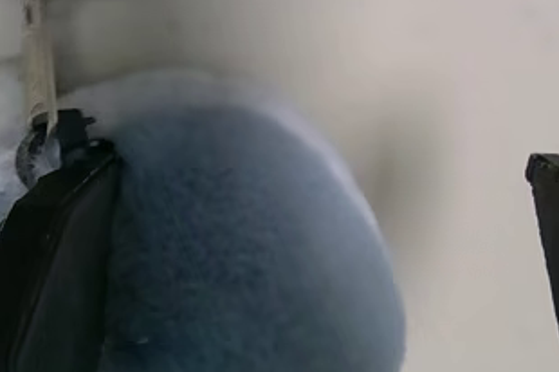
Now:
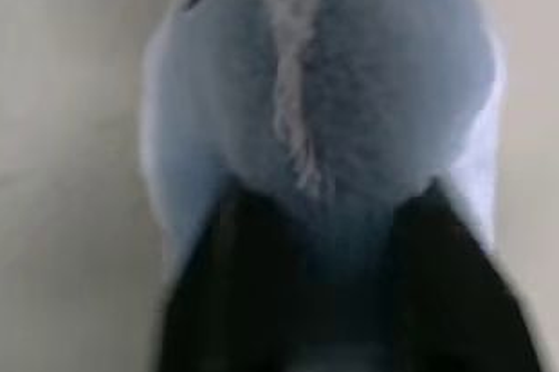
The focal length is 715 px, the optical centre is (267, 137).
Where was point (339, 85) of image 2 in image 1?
[199, 248]
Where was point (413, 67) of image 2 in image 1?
[261, 217]
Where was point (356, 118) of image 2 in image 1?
[219, 274]
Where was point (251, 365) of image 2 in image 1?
on the gripper
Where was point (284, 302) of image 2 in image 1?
on the gripper
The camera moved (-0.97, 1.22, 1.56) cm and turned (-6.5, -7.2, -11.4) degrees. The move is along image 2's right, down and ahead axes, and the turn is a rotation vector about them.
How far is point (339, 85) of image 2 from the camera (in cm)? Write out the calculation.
In image 1: (199, 248)
Lens distortion: small
With the camera's turn undone = (199, 248) rotated by (6.5, 7.2, 11.4) degrees = (277, 160)
Disparity in y = 160 - 85 = 75 px
Pixels from centre = 160 - 137 = 23 px
Depth = (focal length × move down - pixels from centre × move ahead) / disparity = (715 × 1.22 - 23 × 1.56) / 75 = (872.3 - 35.88) / 75 = 836.42 / 75 = 11.2 cm
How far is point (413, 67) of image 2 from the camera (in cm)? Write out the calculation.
In image 1: (261, 217)
Lens distortion: small
With the camera's turn undone = (261, 217) rotated by (6.5, 7.2, 11.4) degrees = (343, 142)
Disparity in y = 142 - 67 = 75 px
Pixels from centre = 142 - 137 = 5 px
Depth = (focal length × move down - pixels from centre × move ahead) / disparity = (715 × 1.22 - 5 × 1.56) / 75 = (872.3 - 7.8) / 75 = 864.5 / 75 = 11.5 cm
